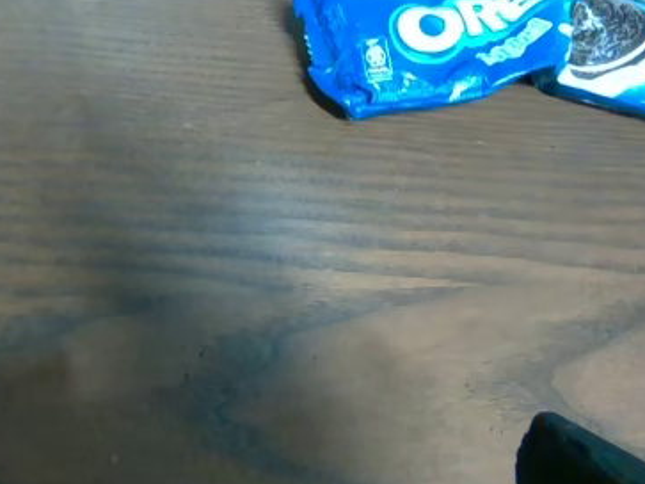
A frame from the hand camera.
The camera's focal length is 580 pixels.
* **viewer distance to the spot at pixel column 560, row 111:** 10.5 inches
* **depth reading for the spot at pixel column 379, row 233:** 8.4 inches
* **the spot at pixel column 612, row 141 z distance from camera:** 10.6 inches
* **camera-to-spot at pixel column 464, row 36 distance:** 9.1 inches
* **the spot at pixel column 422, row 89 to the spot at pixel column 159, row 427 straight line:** 6.0 inches
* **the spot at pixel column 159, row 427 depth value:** 6.4 inches
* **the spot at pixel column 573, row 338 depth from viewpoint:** 8.6 inches
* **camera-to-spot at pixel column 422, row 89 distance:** 8.9 inches
